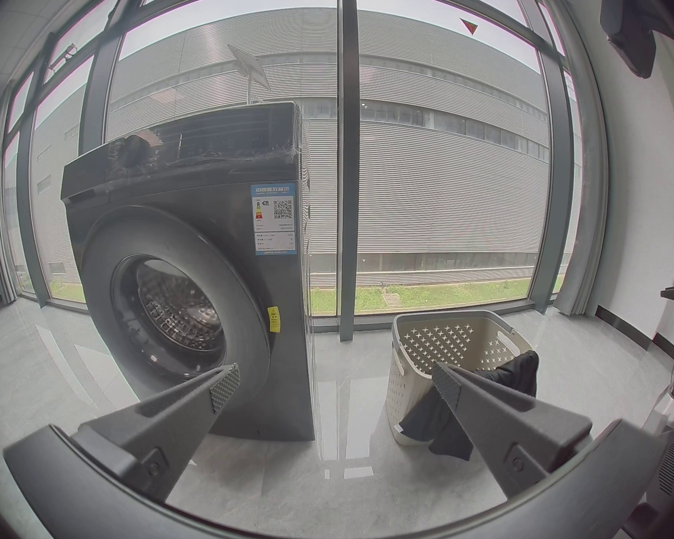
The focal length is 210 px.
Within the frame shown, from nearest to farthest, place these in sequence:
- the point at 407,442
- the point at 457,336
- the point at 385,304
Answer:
the point at 407,442 → the point at 457,336 → the point at 385,304

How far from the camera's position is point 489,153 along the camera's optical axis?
2.910 feet

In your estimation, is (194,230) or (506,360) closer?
(194,230)

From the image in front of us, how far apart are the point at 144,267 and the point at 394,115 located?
3.558 feet

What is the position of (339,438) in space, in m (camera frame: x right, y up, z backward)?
(0.011, -0.530, -0.542)

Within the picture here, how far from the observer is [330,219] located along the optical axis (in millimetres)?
931

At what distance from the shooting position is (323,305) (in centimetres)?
109.2

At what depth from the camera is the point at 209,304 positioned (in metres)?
0.383

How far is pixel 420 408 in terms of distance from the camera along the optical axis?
1.282 ft

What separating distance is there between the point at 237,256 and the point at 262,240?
51 mm

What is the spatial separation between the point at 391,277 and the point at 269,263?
2.838ft

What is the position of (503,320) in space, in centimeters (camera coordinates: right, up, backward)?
(53.1, -16.6, -54.4)

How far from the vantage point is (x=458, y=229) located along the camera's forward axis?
3.359ft

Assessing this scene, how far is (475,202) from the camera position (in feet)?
3.209

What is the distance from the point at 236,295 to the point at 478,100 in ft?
4.600

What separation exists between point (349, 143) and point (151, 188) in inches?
26.59

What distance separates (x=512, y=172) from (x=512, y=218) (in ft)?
0.925

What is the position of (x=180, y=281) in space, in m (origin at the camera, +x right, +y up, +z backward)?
(-0.321, -0.027, -0.361)

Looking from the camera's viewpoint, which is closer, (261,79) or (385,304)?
(261,79)

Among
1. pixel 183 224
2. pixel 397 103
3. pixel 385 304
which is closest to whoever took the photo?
pixel 183 224

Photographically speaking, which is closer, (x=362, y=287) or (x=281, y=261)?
(x=281, y=261)

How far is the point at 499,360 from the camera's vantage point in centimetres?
52.8

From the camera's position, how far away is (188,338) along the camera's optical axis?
444mm
